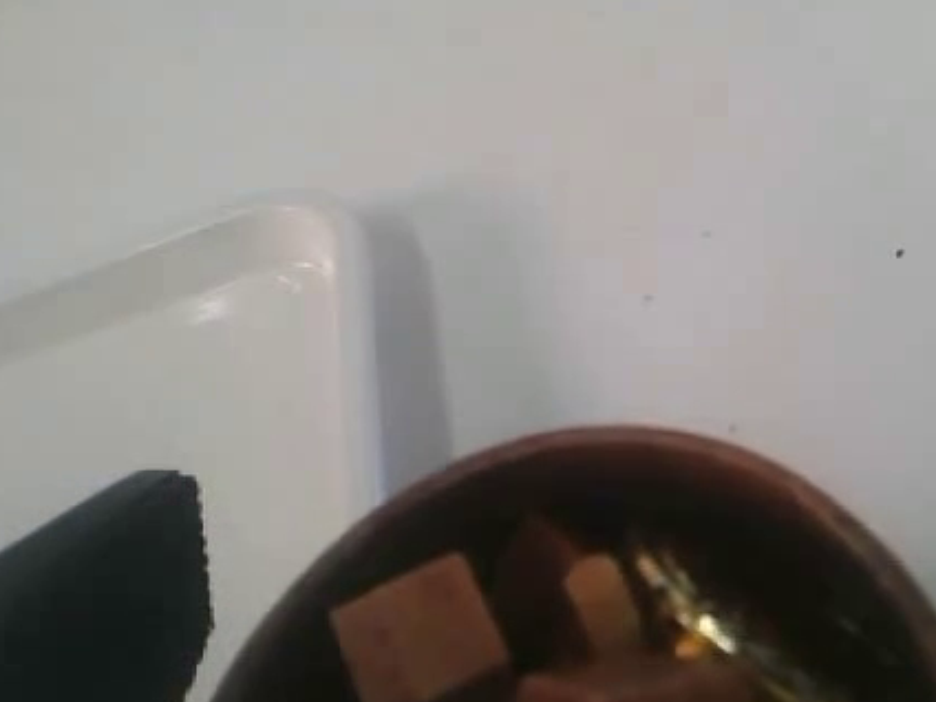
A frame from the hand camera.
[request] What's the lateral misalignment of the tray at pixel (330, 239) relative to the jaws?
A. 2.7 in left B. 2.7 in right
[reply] A
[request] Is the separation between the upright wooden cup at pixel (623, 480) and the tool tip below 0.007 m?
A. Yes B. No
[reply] B
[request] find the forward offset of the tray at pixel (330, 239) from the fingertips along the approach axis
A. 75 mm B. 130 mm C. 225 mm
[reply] B
